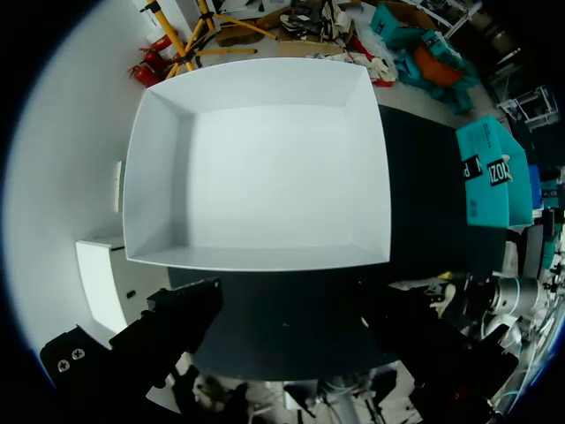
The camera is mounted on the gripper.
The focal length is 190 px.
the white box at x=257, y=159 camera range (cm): 33.9
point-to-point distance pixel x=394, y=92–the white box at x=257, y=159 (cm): 149.5
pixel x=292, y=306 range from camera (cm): 34.7
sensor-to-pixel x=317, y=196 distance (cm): 34.4
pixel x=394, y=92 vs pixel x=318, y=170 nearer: pixel x=318, y=170
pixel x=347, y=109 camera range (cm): 32.1
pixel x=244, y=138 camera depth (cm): 33.7
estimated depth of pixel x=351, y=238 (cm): 34.7
